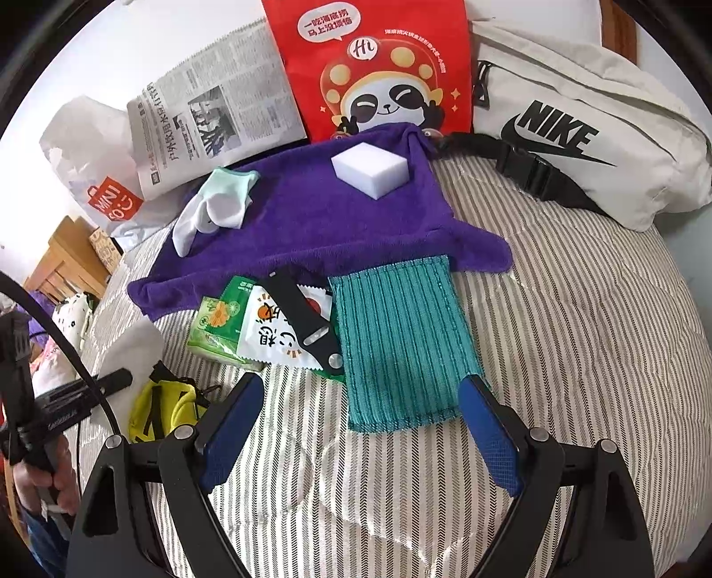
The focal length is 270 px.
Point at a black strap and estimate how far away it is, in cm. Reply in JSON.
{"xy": [537, 177], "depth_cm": 23.1}
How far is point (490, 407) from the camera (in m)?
0.084
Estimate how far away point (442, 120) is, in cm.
29.2
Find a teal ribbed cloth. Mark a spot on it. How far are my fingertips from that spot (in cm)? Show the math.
Where the fingertips would meet: at (363, 377), depth: about 12.9 cm
Teal ribbed cloth: at (406, 342), depth: about 17.5 cm
Ahead = object depth - fingertip depth = 17.5 - 12.9 = 4.6 cm
Right of the fingertips: about 2.8 cm
Down from the fingertips: about -1.1 cm
Straight-line distance = sqrt(ahead^2 + right^2 + down^2) = sqrt(4.6^2 + 2.8^2 + (-1.1)^2) = 5.5 cm
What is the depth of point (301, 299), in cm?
20.2
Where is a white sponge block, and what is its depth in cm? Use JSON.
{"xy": [372, 169], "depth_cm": 26.2}
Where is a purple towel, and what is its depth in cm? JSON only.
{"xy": [307, 221], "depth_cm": 28.3}
